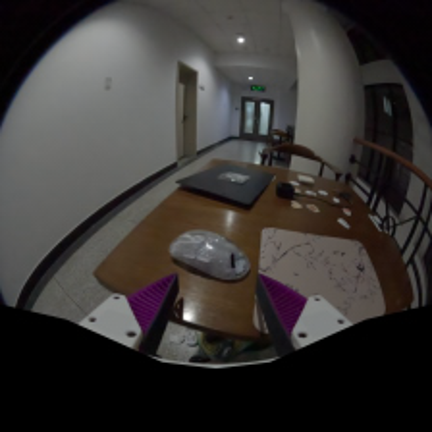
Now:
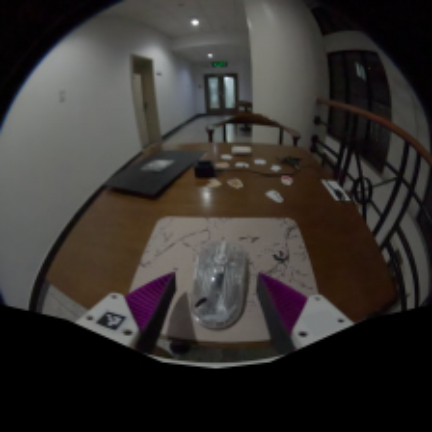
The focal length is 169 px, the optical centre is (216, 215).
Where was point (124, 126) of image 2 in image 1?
[164, 133]
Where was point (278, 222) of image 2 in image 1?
[352, 243]
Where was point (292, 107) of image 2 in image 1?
[332, 143]
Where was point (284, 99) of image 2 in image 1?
[326, 134]
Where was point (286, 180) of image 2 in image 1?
[347, 211]
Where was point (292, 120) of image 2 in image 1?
[331, 156]
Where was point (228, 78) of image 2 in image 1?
[265, 104]
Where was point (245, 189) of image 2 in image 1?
[322, 214]
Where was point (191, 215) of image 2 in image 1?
[290, 229]
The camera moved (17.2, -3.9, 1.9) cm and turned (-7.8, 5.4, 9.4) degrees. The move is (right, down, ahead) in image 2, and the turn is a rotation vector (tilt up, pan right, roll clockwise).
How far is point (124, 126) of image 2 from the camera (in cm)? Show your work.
Match in image 1: (164, 133)
Lens distortion: too large to triangulate
Estimated depth ≈ 209.9 cm
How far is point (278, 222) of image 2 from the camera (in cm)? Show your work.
Match in image 1: (352, 243)
Lens distortion: too large to triangulate
Estimated depth ≈ 29.7 cm
